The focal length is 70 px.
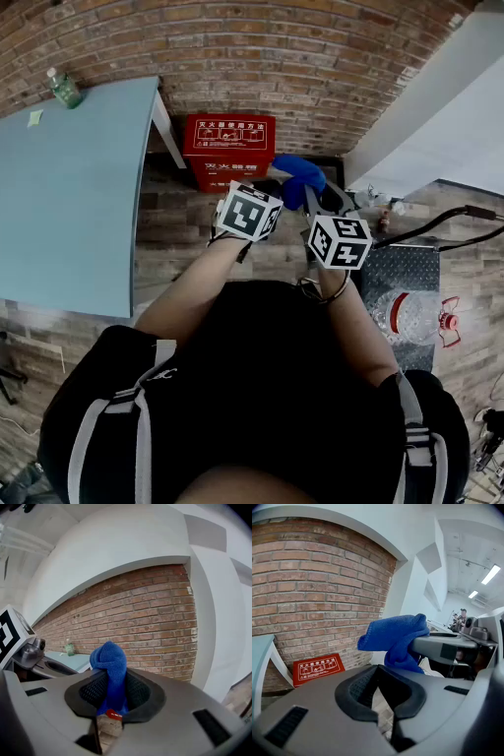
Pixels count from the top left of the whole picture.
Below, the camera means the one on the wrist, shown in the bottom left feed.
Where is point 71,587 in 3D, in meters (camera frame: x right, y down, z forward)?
(-0.493, -0.403, 0.526)

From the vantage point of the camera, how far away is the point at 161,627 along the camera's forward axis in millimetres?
546

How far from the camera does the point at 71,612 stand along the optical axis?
0.737m

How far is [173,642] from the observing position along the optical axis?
537 mm

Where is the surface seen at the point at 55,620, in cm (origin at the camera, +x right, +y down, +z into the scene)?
(-107.6, -15.2, 84.3)

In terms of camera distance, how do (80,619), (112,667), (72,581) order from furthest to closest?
(80,619) > (72,581) > (112,667)

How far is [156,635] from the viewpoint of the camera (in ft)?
1.839

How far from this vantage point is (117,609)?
1.991 feet

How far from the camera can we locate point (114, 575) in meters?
0.532

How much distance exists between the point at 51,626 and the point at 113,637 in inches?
45.22

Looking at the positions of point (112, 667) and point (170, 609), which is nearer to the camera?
point (112, 667)

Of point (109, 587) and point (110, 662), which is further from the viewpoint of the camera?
point (109, 587)

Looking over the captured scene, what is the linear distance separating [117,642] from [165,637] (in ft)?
1.278

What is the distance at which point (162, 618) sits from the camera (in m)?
0.538

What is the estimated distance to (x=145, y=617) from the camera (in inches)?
22.24

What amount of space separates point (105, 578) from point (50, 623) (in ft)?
3.982

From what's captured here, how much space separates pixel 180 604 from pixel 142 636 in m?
0.389
